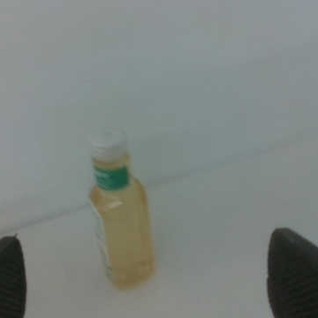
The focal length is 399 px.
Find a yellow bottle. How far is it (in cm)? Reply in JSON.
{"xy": [119, 220], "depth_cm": 43.5}
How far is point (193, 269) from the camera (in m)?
0.522
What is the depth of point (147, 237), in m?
0.475
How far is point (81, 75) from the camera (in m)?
0.521
